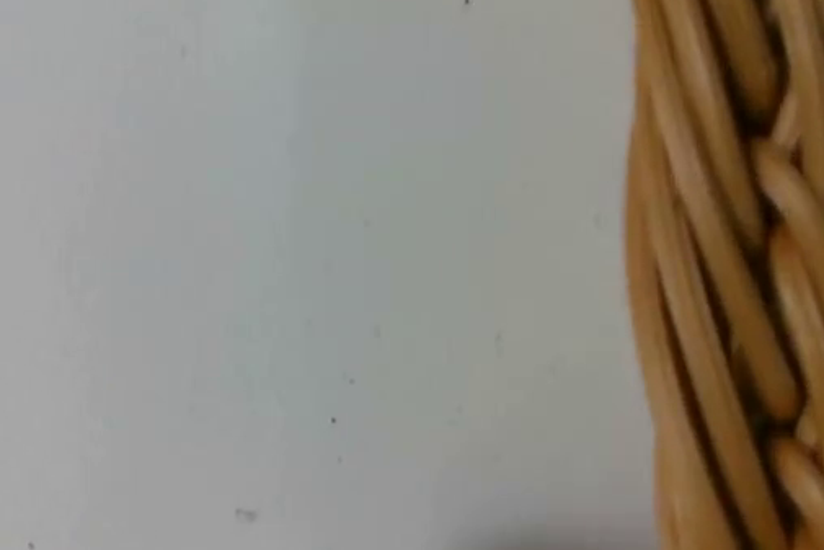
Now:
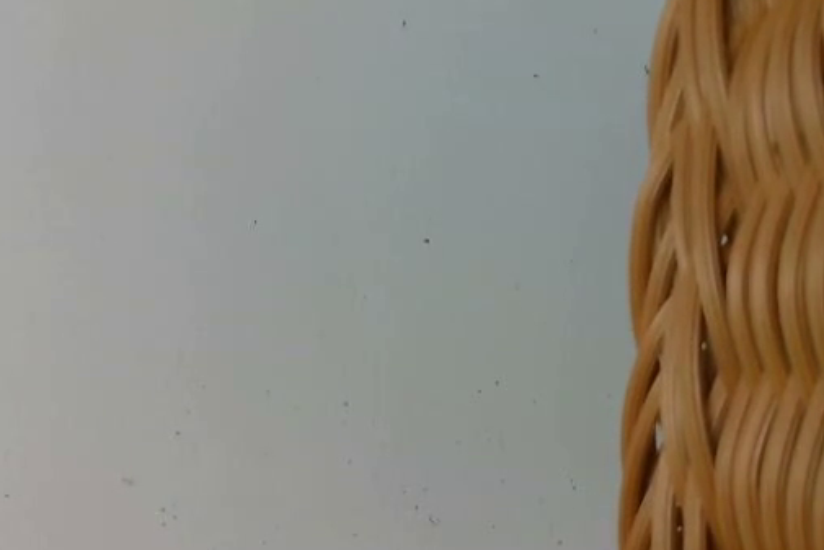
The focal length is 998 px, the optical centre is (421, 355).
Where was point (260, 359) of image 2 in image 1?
[485, 278]
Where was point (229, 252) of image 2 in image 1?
[421, 73]
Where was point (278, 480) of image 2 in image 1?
[525, 505]
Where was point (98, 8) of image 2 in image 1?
out of view
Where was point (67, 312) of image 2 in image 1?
[130, 201]
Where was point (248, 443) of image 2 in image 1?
[468, 436]
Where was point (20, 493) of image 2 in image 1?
[60, 537]
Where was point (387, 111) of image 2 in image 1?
out of view
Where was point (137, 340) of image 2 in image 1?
[259, 249]
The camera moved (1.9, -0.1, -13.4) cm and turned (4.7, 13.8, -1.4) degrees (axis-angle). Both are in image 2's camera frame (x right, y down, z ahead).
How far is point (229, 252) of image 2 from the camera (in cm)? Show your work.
Same point in image 1: (421, 73)
Lens distortion: small
With the camera's turn undone = (421, 73) rotated by (-4.7, -13.8, 1.4) degrees = (184, 150)
Shift in y = 150 - 252 = -102 px
Pixels from centre = 150 - 355 = -205 px
Depth = (focal length * move down - pixels from centre * move ahead) / shift = (998 * (-0.1) - (-205) * (-13.4)) / (-102) = (-99.8 - 2747) / (-102) = -2846.8 / (-102) = 27.9 cm
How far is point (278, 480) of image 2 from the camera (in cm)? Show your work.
Same point in image 1: (525, 505)
Lens distortion: small
With the camera's turn undone = (525, 505) rotated by (-4.7, -13.8, 1.4) degrees = (278, 591)
Shift in y = 591 - 480 = 111 px
Pixels from centre = 591 - 355 = 236 px
Depth = (focal length * move down - pixels from centre * move ahead) / shift = (998 * (-0.1) - 236 * (-13.4)) / 111 = (-99.8 - (-3162.4)) / 111 = 3062.6 / 111 = 27.6 cm
